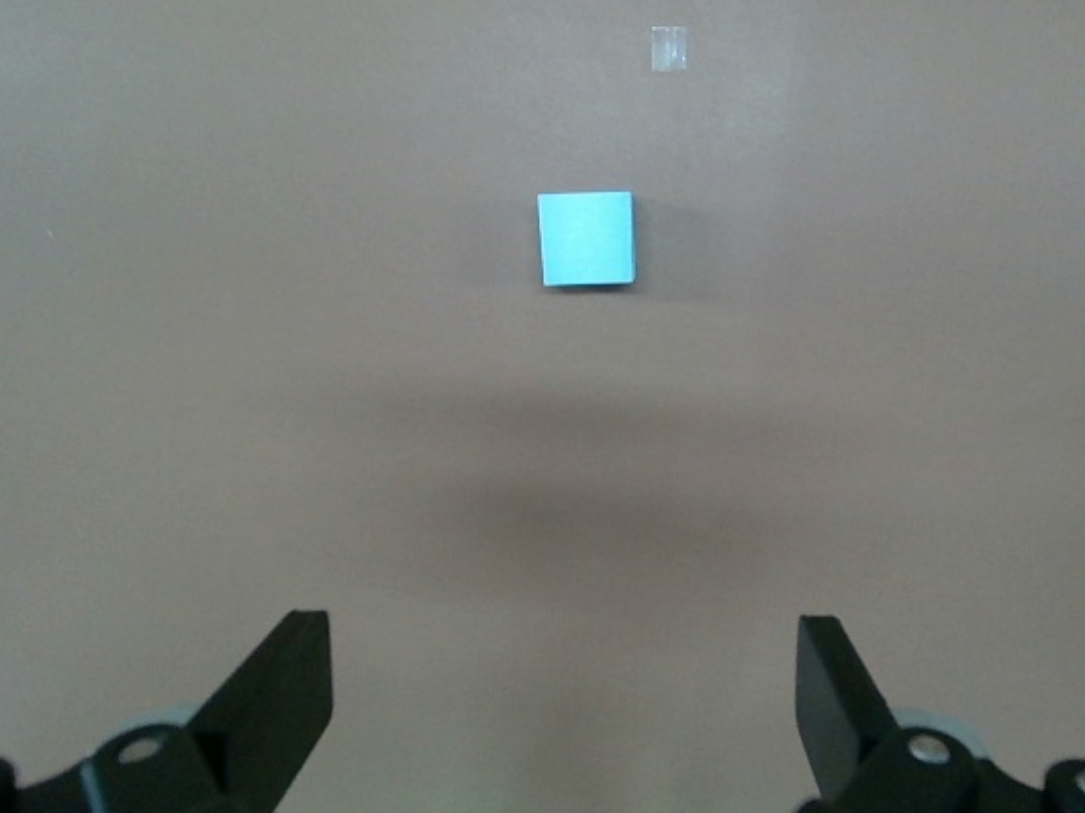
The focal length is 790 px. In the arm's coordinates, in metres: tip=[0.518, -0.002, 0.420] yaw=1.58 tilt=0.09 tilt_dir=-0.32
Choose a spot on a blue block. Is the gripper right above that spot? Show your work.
Blue block: at (585, 237)
Going straight down, the gripper lands at: (620, 315)
Gap right in the picture ≈ -0.021 m
Gap up in the picture ≈ 0.061 m
Picture right, in the arm's axes = (cos(yaw), sin(yaw)) = (cos(1.58), sin(1.58)) = (-0.009, 1.000)
Picture up, in the arm's axes = (-sin(yaw), cos(yaw)) = (-1.000, -0.009)
Move = gap right × picture right + gap up × picture up = -0.021 × (-0.009, 1.000) + 0.061 × (-1.000, -0.009) = (-0.061, -0.022) m
New position = tip + move = (0.518, -0.002) + (-0.061, -0.022) = (0.457, -0.024) m
Distance to move = √((-0.061)² + (-0.022)²) = 0.065 m
Lined up (within 0.02 m)? 0.065 ≥ 0.02, so no
